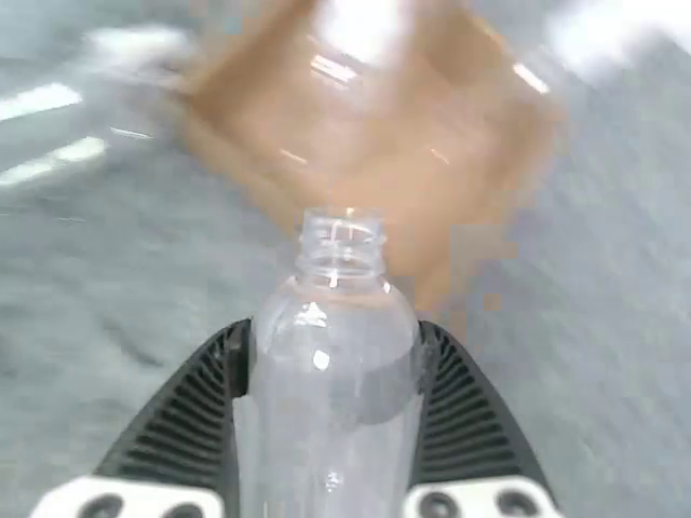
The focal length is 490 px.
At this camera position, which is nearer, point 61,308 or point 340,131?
point 61,308

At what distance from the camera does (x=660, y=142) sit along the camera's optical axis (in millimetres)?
379

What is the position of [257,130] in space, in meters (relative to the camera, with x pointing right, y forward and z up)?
(-0.057, 0.283, 0.076)

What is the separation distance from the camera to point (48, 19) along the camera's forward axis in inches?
10.30

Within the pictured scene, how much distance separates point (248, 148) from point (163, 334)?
11.3 cm

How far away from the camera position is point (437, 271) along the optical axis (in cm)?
29.8

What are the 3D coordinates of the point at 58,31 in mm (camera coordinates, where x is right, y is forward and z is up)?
(-160, 262, 123)

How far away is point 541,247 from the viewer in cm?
32.6

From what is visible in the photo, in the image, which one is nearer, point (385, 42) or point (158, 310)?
point (158, 310)

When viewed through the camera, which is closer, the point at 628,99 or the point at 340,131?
the point at 340,131

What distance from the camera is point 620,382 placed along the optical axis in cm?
32.1

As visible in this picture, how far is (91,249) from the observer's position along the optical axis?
245 mm

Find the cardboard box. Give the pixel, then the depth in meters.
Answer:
[378, 120], 0.307 meters

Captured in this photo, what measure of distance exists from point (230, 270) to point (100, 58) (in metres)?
0.135

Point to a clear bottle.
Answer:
(336, 357)

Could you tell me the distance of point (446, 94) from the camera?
324mm

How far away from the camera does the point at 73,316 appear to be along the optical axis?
0.237m

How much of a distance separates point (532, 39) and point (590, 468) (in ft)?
0.979

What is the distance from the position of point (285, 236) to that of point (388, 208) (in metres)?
0.066
